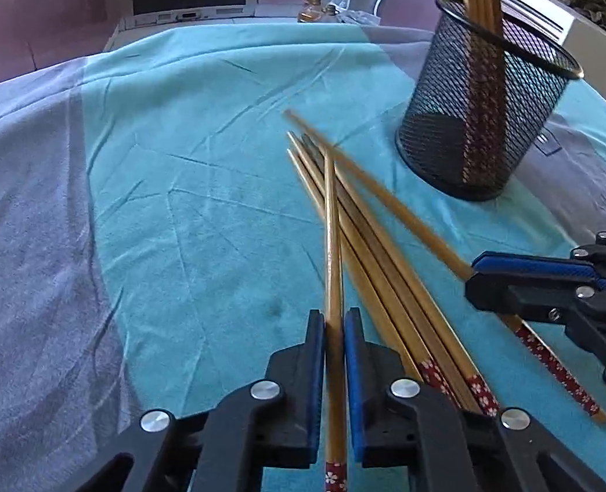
Q: The surface at (238,86) is how far from the camera?
A: About 21.8 centimeters
Q: The surface at (576,224) is how far from the camera?
A: About 19.0 centimeters
Q: The surface at (371,283) is how far from the camera?
A: About 14.5 centimeters
Q: The surface at (254,426) is how far from the camera?
A: About 6.8 centimeters
Q: The surface at (153,261) is how far from the camera?
A: About 14.1 centimeters
